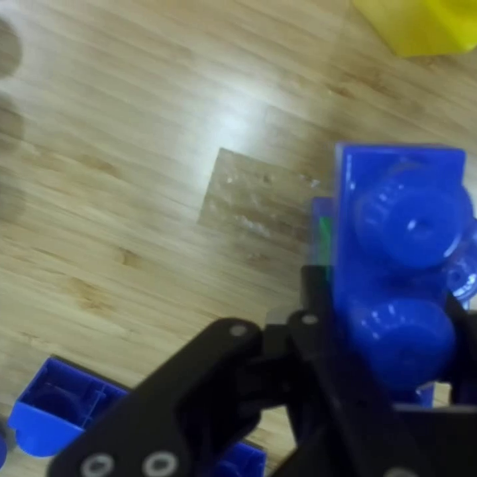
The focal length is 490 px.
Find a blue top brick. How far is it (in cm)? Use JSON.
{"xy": [409, 257], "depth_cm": 10.9}
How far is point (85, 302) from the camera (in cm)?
24.0
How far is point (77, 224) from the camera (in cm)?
22.5
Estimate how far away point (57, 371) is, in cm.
24.6
